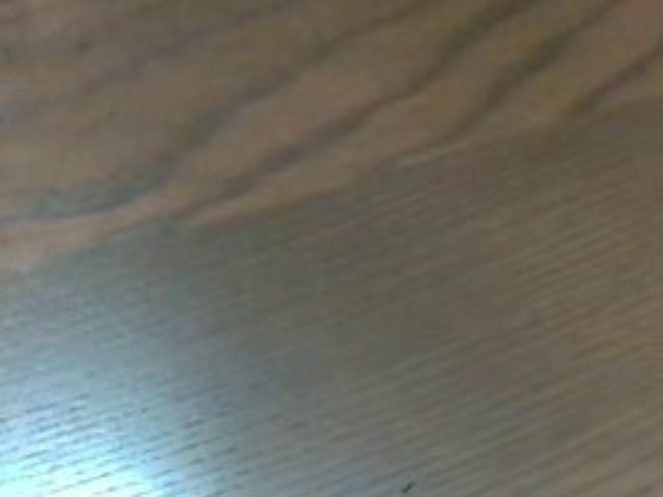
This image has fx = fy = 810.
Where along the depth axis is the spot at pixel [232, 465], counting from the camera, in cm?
About 28.9 cm
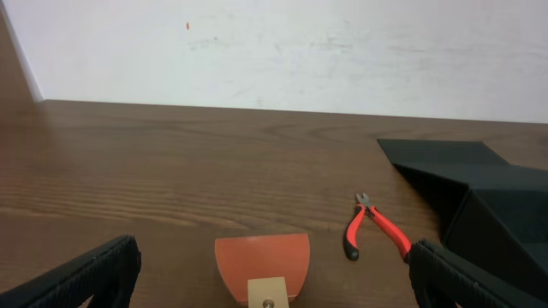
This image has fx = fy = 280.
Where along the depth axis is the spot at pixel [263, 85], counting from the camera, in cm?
About 58.3 cm
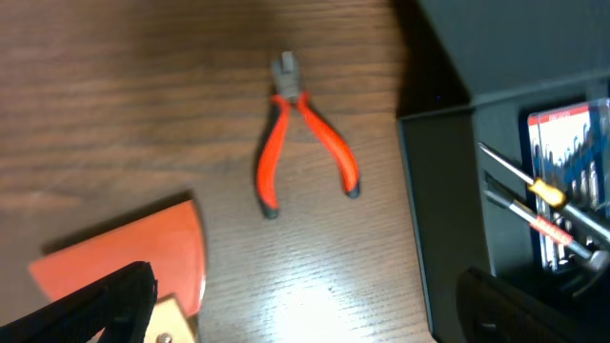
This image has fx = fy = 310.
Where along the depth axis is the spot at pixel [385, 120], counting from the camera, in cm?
About 22.9 cm
